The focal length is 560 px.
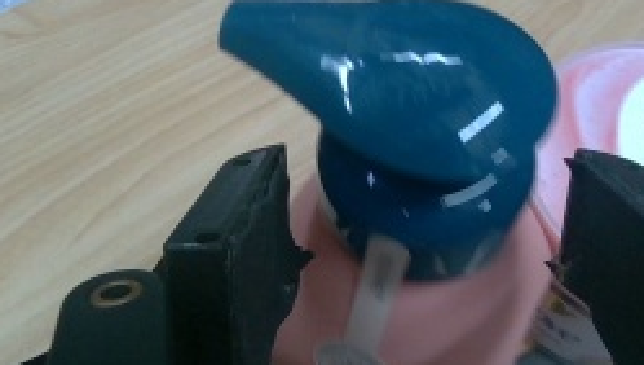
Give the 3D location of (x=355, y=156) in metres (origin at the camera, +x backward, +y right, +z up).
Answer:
(-0.088, 0.005, 0.004)

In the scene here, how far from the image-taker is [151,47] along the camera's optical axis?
0.944 ft

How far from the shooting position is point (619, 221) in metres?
0.083

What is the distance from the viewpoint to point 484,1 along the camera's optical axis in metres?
0.295

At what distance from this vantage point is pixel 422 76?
0.256 ft

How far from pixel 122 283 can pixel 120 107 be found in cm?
21.3

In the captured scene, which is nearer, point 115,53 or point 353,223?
point 353,223

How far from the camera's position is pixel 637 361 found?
78 millimetres

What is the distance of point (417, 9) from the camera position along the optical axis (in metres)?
0.082

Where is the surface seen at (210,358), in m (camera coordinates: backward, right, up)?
(-0.077, -0.015, -0.023)

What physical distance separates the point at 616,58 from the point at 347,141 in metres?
0.140

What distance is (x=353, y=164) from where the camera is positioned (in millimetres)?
88

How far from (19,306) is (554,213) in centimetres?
19.4

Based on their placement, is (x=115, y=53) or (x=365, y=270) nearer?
(x=365, y=270)

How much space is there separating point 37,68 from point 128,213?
0.327 ft

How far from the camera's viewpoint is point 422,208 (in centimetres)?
8.6

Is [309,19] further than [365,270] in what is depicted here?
No
